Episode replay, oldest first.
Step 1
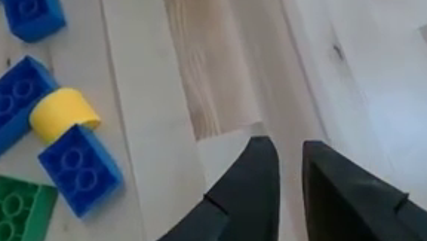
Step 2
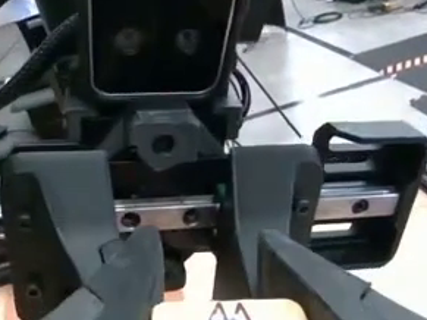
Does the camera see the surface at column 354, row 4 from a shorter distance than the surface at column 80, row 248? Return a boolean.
false
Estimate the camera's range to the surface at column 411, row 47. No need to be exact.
roughly 331 centimeters
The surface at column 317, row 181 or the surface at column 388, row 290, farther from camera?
the surface at column 388, row 290
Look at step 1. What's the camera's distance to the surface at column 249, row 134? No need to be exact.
roughly 30 centimeters
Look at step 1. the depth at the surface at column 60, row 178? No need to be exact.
roughly 30 centimeters
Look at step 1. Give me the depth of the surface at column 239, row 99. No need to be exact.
roughly 31 centimeters
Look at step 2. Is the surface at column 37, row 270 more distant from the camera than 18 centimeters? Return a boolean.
false
